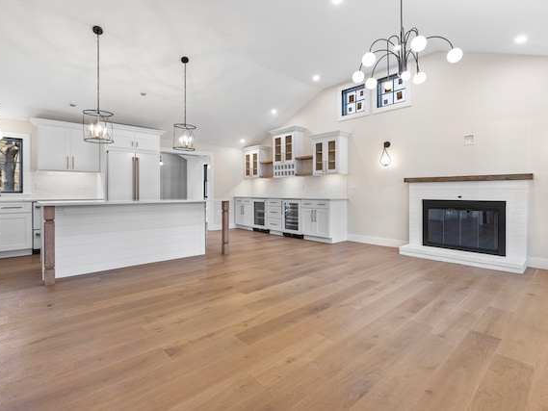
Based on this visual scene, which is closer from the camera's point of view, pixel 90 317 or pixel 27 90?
pixel 90 317

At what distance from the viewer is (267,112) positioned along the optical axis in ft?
23.2

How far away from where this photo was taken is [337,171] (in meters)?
6.06

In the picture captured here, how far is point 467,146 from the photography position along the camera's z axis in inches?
179

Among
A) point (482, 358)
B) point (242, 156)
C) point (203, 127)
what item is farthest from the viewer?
point (242, 156)

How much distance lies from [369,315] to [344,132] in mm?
4452

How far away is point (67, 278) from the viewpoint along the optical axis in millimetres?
3507

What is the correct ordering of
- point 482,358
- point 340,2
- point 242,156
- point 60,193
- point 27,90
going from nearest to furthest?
point 482,358 < point 340,2 < point 27,90 < point 60,193 < point 242,156

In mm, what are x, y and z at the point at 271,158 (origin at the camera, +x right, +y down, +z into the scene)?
(-76, -1338, 8072)

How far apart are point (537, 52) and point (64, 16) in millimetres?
6233

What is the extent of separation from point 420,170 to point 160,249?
4.61m

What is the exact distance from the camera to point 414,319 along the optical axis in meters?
2.36

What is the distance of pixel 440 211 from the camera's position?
4.69 meters

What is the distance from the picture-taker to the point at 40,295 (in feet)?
9.69

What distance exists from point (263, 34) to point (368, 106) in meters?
2.62

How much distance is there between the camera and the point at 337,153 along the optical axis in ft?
19.8

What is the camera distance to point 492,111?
4276mm

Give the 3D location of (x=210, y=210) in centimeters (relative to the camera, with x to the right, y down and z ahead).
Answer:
(-177, 13, 797)

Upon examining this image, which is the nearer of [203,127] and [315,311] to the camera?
[315,311]

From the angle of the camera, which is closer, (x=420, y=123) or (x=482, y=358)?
(x=482, y=358)

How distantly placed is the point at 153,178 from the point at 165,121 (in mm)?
1338

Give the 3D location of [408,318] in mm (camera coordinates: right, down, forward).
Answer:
(1136, 947, 2379)

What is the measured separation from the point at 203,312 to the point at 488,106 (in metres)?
4.96
